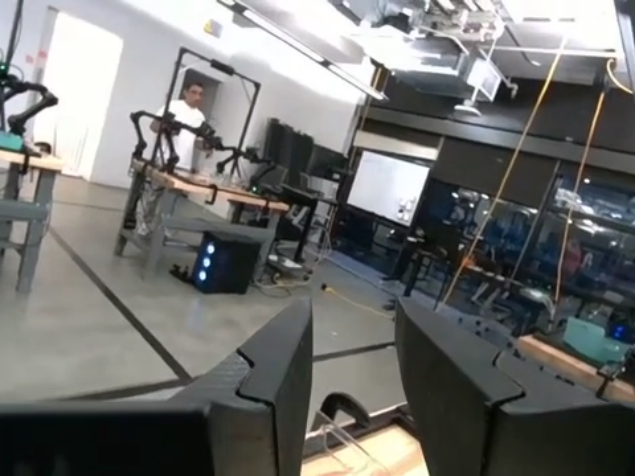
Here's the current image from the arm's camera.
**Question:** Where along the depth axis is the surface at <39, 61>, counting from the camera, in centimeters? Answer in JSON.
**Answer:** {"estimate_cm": 467.1}

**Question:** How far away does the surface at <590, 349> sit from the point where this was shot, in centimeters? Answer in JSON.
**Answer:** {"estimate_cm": 197.5}

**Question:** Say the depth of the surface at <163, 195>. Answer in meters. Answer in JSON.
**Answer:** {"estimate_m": 3.562}

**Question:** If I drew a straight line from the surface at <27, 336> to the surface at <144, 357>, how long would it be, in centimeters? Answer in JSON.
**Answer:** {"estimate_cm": 60.3}

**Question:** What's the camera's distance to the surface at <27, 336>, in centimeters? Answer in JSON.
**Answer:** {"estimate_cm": 221.3}

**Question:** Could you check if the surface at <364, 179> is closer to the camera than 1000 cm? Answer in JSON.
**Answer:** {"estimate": true}

